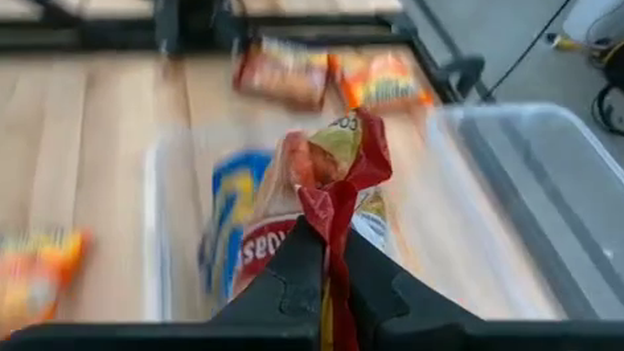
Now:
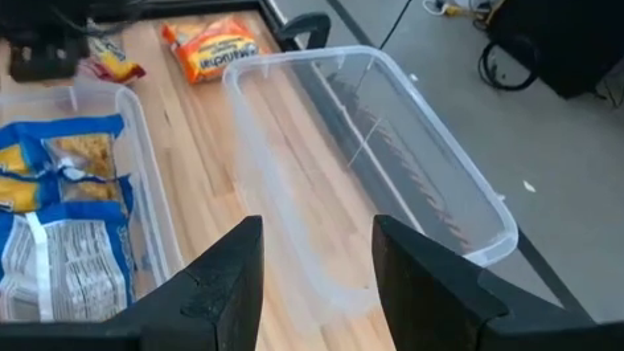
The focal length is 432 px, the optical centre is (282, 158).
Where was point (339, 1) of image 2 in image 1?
[443, 26]
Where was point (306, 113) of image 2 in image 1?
[461, 156]
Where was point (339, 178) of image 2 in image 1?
[497, 227]
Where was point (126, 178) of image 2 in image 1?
hidden
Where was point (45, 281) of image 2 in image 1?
hidden
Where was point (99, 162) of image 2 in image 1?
hidden
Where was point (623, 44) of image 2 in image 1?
out of view
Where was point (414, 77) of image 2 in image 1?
hidden
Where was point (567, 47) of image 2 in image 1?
out of view
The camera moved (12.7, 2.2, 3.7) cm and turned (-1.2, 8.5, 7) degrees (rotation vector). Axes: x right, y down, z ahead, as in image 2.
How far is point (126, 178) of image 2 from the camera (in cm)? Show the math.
Match in image 1: hidden, so can't triangulate
Estimated depth: about 34.9 cm
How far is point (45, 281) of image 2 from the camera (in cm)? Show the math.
Match in image 1: hidden, so can't triangulate
Estimated depth: about 31.1 cm
